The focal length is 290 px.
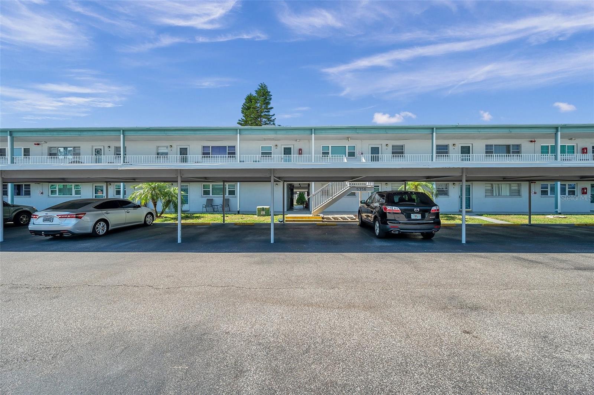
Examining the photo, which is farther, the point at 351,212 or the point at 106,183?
the point at 351,212

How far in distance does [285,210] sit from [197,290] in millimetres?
15907

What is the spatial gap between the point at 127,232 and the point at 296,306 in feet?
32.2

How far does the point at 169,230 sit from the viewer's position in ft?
39.4

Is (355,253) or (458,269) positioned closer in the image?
(458,269)

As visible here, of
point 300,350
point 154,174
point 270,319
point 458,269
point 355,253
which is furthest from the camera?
point 154,174

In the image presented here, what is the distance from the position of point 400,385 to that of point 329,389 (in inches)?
23.7

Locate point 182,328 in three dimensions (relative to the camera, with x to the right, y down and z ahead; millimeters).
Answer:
(-1352, 1546, 3465)

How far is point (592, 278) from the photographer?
533 cm

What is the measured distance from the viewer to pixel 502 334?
3314 millimetres

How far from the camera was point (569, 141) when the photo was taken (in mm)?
19500

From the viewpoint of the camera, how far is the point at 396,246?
847 centimetres

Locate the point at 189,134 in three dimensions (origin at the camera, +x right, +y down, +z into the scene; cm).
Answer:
(-670, -392, 1830)

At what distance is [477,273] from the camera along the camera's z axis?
5.67 m

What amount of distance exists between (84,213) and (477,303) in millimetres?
11147

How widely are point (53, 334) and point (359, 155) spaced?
1831 cm

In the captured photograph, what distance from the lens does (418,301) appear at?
4.26m

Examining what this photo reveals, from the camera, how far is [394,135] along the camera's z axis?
18719 mm

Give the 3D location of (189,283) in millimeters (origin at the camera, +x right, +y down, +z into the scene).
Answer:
(-1865, 1501, 5109)

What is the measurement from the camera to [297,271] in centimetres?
590

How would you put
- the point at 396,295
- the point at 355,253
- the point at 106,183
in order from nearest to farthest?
the point at 396,295, the point at 355,253, the point at 106,183

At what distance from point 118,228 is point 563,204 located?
26.3 metres

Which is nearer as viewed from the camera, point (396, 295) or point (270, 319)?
point (270, 319)
